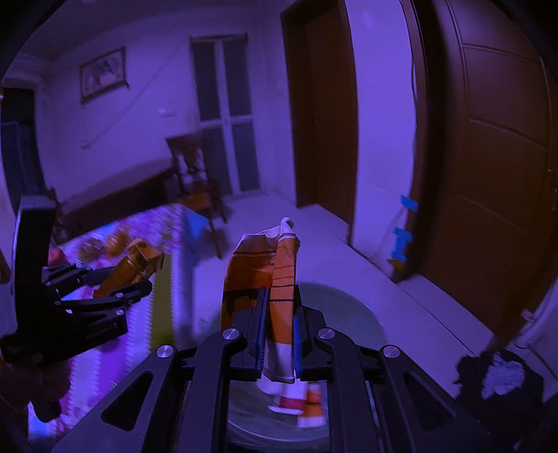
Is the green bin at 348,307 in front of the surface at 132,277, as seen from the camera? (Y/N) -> N
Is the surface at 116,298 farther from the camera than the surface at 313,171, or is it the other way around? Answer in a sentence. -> Given the surface at 116,298 and the surface at 313,171, the farther one from the lens is the surface at 313,171.
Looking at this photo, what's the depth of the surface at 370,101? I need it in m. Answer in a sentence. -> The camera sees the surface at 370,101 at a depth of 0.97 meters.
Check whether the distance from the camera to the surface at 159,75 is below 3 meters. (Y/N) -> Y
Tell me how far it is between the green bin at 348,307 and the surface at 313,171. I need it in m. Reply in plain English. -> Straight-line distance, the green bin at 348,307 to the surface at 313,171: 2.00 meters.
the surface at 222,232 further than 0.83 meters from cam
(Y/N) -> Y
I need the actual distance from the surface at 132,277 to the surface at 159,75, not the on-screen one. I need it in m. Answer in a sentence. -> The surface at 132,277 and the surface at 159,75 are 2.50 meters apart.
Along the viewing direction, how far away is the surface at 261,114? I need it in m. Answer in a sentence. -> In this image, the depth of the surface at 261,114 is roughly 2.23 meters.
